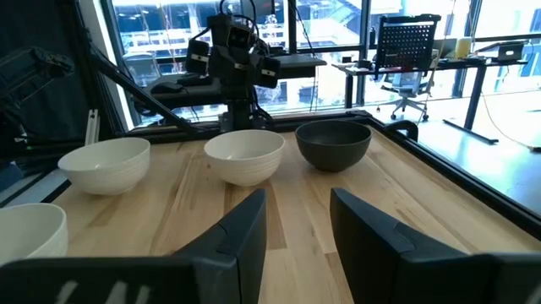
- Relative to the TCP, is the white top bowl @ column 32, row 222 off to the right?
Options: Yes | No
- No
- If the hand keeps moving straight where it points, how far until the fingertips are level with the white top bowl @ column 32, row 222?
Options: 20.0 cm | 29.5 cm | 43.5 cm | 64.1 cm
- 20.0 cm
